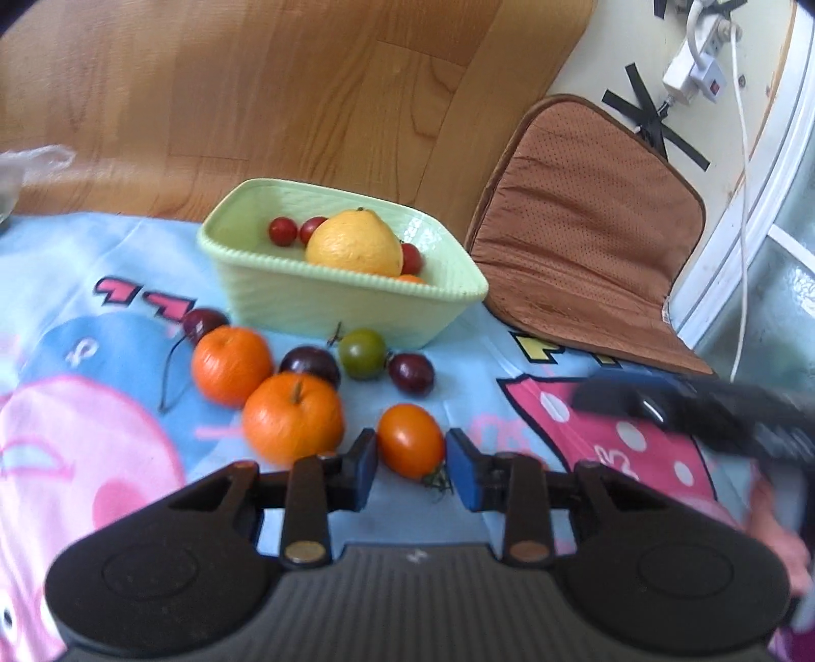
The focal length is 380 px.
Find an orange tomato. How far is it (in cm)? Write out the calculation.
Location: (410, 440)
Edge pixels: (411, 404), (411, 480)
Apparent size = 480 - 404 = 76 px
True size ≈ 3.1 cm
Depth = focal length * true size / apparent size = 380 * 3.1 / 76 = 15.5 cm
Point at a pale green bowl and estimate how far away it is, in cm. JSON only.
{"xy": [316, 300], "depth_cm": 18.9}
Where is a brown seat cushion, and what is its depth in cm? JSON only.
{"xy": [586, 229], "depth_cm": 41.2}
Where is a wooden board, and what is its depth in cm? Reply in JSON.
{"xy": [254, 76], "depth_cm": 24.9}
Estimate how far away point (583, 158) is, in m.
0.348
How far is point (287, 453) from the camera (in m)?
0.130
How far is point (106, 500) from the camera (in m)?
0.099
